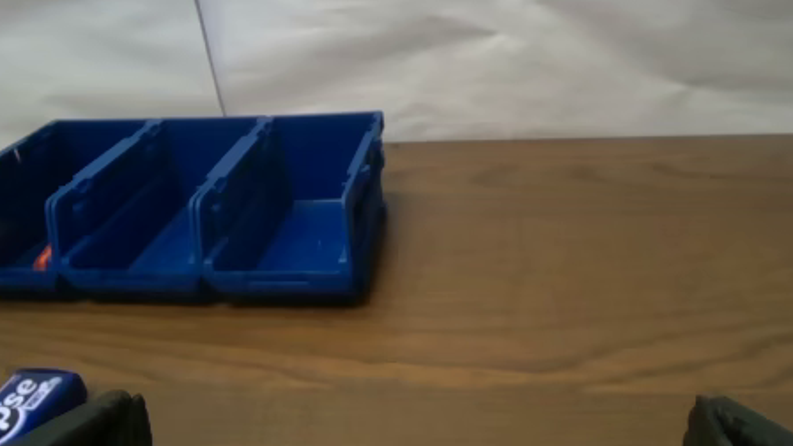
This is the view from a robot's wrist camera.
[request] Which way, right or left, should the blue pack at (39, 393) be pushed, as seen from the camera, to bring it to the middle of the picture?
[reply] right
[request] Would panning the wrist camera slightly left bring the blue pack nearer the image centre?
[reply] yes
